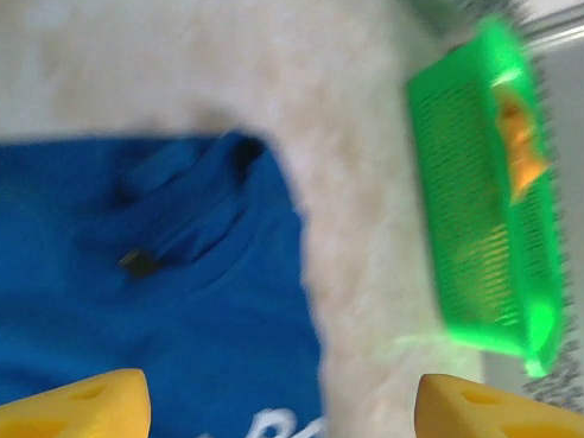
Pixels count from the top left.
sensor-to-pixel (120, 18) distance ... 23.5 cm
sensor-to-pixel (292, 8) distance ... 36.7 cm
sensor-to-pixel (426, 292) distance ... 51.0 cm
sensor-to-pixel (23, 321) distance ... 16.7 cm
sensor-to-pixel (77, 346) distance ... 17.5 cm
